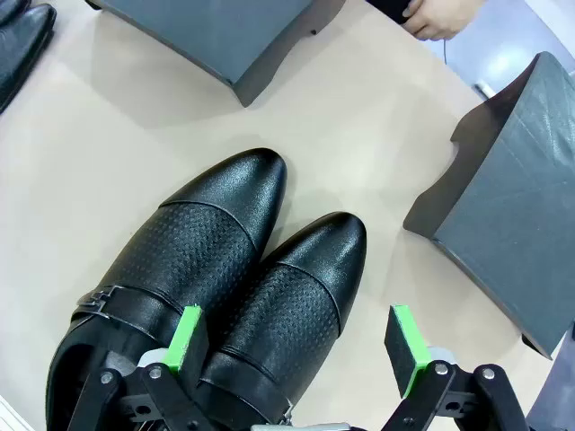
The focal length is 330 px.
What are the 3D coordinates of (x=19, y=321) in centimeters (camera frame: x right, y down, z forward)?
(-24.7, 9.2, 21.4)

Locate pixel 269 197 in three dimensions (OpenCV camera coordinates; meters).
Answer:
(-0.013, -0.018, 0.234)

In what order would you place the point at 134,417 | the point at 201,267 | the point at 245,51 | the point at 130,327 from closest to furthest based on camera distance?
the point at 134,417, the point at 130,327, the point at 201,267, the point at 245,51

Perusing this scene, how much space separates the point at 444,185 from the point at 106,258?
0.299m

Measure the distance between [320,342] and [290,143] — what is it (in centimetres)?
16.9

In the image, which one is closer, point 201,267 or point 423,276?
point 201,267

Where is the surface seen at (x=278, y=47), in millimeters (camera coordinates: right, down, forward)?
(-7, -141, 237)

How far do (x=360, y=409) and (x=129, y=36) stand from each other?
16.93 inches

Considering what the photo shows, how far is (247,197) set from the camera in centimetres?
22.6

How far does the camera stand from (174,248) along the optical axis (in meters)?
0.198

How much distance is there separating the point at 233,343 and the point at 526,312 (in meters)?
0.252

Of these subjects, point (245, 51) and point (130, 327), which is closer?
point (130, 327)

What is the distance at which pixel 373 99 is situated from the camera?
30.3cm

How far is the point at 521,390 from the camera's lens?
0.289 metres

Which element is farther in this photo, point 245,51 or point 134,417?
point 245,51

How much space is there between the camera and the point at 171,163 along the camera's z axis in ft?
0.857

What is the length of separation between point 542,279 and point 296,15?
1.012ft

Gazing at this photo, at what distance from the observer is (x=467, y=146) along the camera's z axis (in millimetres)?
269

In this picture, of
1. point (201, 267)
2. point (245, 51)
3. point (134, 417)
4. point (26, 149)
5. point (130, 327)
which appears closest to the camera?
point (134, 417)

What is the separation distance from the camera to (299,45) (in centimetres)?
29.9

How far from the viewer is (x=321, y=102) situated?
293mm

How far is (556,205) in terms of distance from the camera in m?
0.226

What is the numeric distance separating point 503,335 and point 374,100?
0.964 ft
